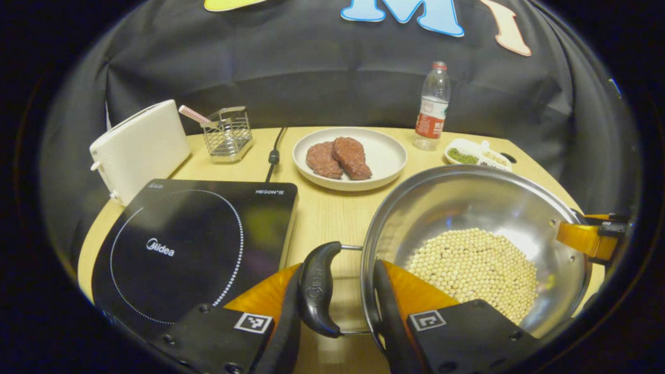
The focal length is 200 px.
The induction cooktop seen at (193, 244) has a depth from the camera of 15.8 cm.
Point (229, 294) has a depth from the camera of 12.4 cm.
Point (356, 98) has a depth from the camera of 49.9 cm.
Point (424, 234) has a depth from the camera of 21.1 cm.
